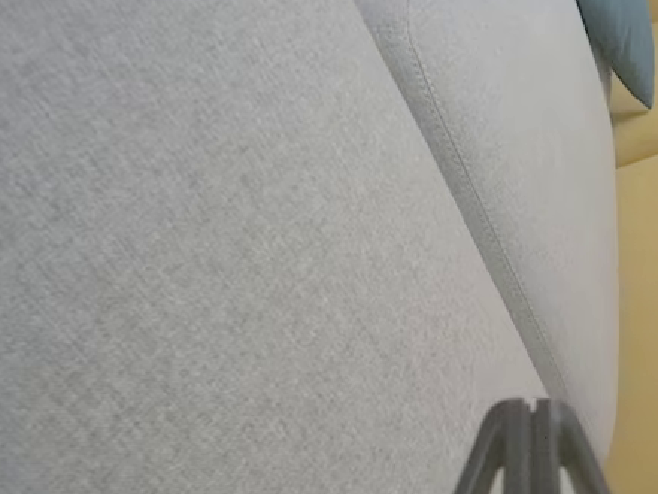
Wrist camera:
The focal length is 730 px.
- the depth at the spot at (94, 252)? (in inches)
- The spot at (94, 252) sits about 7.7 in away.
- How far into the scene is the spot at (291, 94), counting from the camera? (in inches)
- Somewhere near 12.0 in.
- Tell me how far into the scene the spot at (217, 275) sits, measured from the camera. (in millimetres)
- The camera is 228 mm from the spot at (217, 275).
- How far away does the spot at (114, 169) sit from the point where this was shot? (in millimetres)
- Approximately 211 mm.
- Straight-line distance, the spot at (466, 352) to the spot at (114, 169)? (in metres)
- Straight line: 0.205 m.
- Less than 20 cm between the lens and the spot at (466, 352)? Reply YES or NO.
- NO
